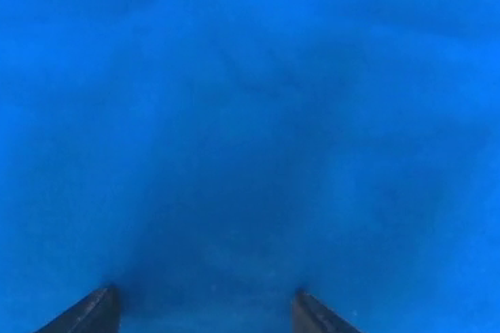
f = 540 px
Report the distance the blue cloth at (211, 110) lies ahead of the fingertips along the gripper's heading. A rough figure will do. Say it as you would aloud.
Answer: two centimetres
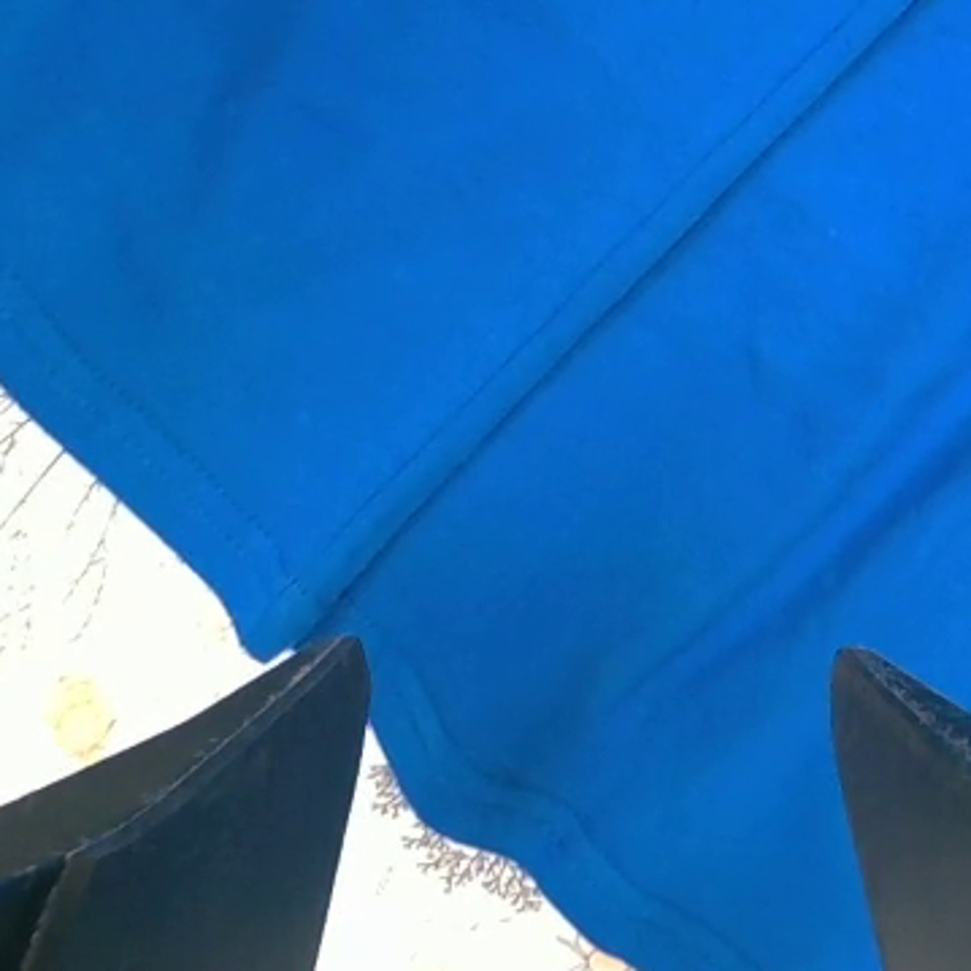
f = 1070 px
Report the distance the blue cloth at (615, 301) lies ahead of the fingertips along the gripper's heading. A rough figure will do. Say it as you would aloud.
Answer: nine centimetres
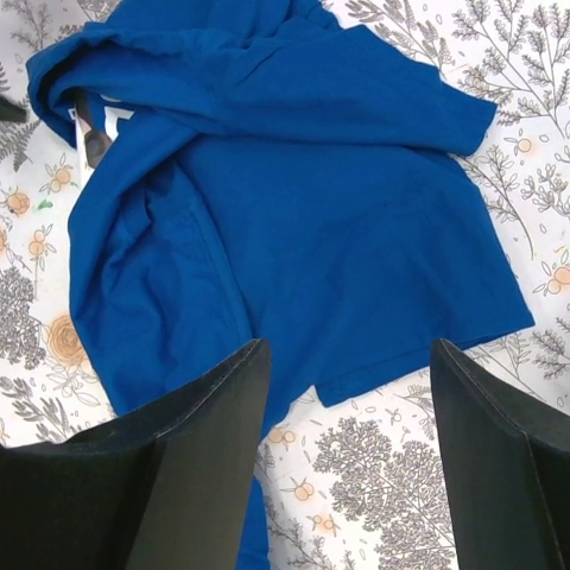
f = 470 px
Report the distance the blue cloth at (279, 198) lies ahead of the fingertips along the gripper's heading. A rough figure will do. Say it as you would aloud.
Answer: seventeen centimetres
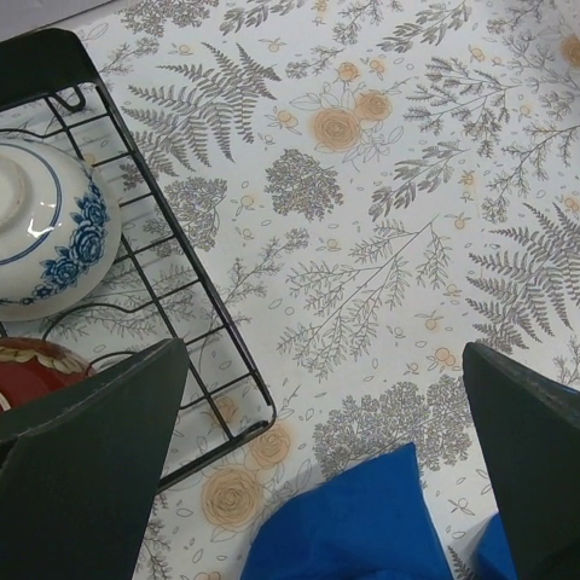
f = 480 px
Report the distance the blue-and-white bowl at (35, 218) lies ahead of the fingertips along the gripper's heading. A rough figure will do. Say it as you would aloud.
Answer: twelve centimetres
